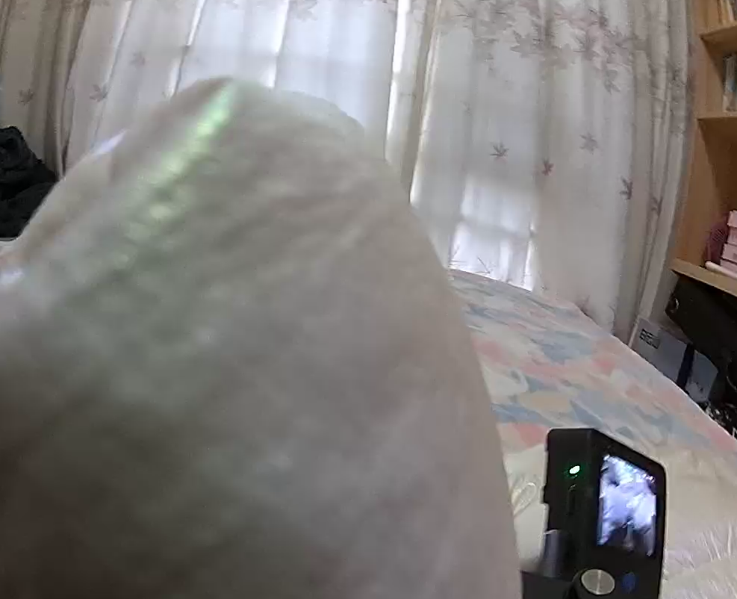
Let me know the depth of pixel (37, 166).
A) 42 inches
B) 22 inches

A)

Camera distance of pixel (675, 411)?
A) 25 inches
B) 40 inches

A)

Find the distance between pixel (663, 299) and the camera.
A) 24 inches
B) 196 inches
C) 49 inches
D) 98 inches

C)

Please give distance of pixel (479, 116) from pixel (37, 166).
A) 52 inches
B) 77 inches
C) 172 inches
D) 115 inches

A)

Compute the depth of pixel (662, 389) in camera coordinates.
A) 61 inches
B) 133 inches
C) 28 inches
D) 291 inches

C)

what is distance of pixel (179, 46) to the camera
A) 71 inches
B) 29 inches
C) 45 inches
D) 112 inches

C)

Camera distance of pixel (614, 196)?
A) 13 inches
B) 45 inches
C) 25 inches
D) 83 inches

B)

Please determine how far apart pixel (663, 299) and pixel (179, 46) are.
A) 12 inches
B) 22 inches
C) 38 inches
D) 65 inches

D)

